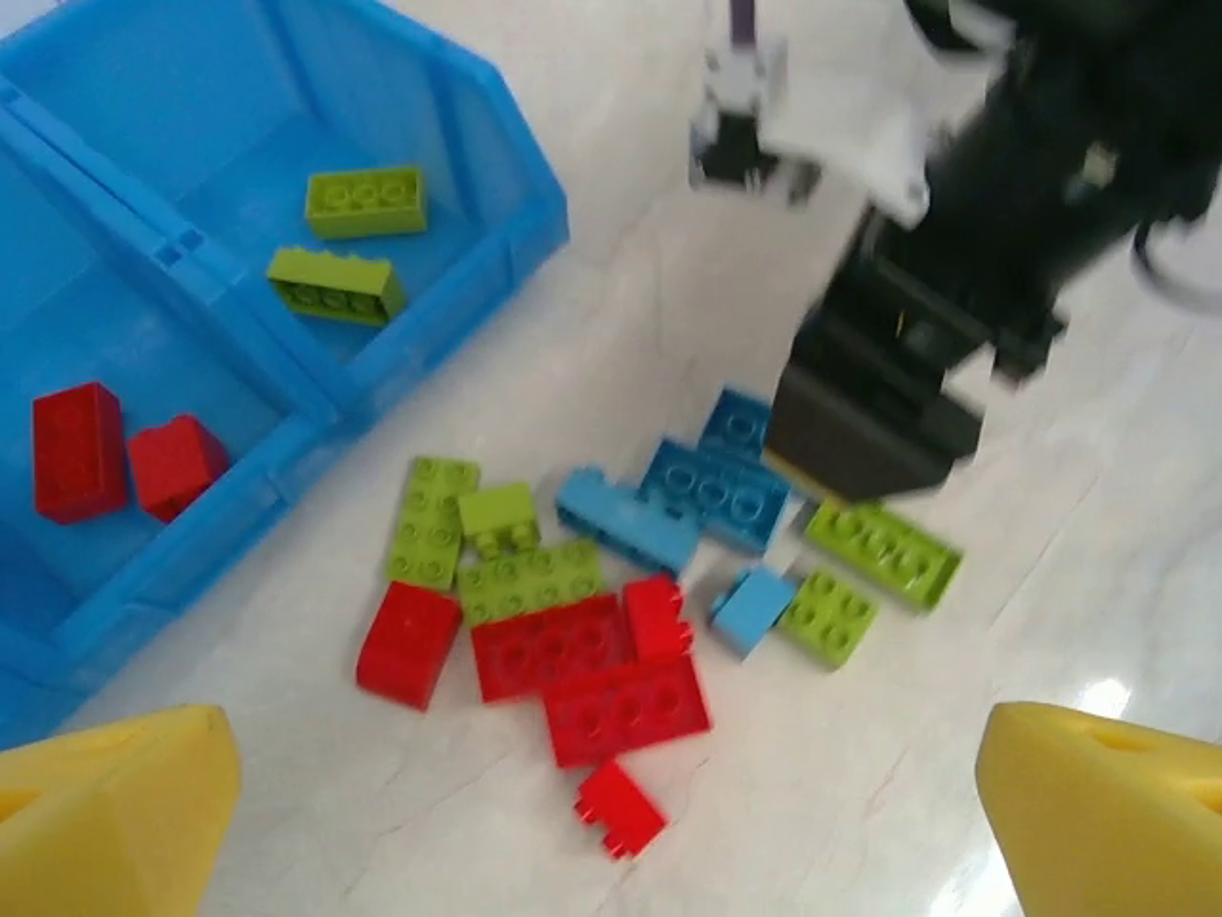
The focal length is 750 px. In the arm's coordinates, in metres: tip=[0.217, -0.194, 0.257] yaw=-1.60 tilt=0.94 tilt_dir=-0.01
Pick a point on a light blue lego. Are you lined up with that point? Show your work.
Light blue lego: at (757, 600)
Spot straight below the gripper: (620, 818)
Offset right in the picture ≈ 0.058 m
Offset up in the picture ≈ 0.080 m
Picture right, in the arm's axes = (cos(yaw), sin(yaw)) = (cos(-1.60), sin(-1.60)) = (-0.029, -1.000)
Picture up, in the arm's axes = (-sin(yaw), cos(yaw)) = (1.000, -0.029)
Move = offset right * picture right + offset up * picture up = 0.058 * (-0.029, -1.000) + 0.080 * (1.000, -0.029) = (0.078, -0.060) m
New position = tip + move = (0.217, -0.194) + (0.078, -0.060) = (0.295, -0.254) m
Length of the move = sqrt(0.078^2 + (-0.060)^2) = 0.098 m
Lined up (within 0.02 m)? 0.098 >= 0.02, so no
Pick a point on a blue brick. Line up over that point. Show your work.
Blue brick: at (659, 539)
Spot straight below the gripper: (620, 818)
Offset right in the picture ≈ 0.019 m
Offset up in the picture ≈ 0.108 m
Picture right, in the arm's axes = (cos(yaw), sin(yaw)) = (cos(-1.60), sin(-1.60)) = (-0.029, -1.000)
Picture up, in the arm's axes = (-sin(yaw), cos(yaw)) = (1.000, -0.029)
Move = offset right * picture right + offset up * picture up = 0.019 * (-0.029, -1.000) + 0.108 * (1.000, -0.029) = (0.107, -0.022) m
New position = tip + move = (0.217, -0.194) + (0.107, -0.022) = (0.324, -0.216) m
Length of the move = sqrt(0.107^2 + (-0.022)^2) = 0.109 m
Lined up before moving (within 0.02 m)? 0.109 >= 0.02, so no
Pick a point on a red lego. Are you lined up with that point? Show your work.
Red lego: at (79, 421)
Spot straight below the gripper: (620, 818)
Offset right in the picture ≈ -0.259 m
Offset up in the picture ≈ 0.174 m
Picture right, in the arm's axes = (cos(yaw), sin(yaw)) = (cos(-1.60), sin(-1.60)) = (-0.029, -1.000)
Picture up, in the arm's axes = (-sin(yaw), cos(yaw)) = (1.000, -0.029)
Move = offset right * picture right + offset up * picture up = -0.259 * (-0.029, -1.000) + 0.174 * (1.000, -0.029) = (0.182, 0.254) m
New position = tip + move = (0.217, -0.194) + (0.182, 0.254) = (0.399, 0.060) m
Length of the move = sqrt(0.182^2 + 0.254^2) = 0.312 m
Lined up (within 0.02 m)? 0.312 >= 0.02, so no
